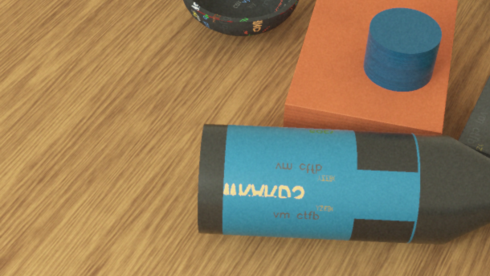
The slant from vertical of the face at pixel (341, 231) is 6 degrees.
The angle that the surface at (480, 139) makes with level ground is 0 degrees.
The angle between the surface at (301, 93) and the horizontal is 0 degrees.
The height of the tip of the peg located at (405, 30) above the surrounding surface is 3.4 centimetres.
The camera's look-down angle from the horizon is 46 degrees.
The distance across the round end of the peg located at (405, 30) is 4.9 centimetres.
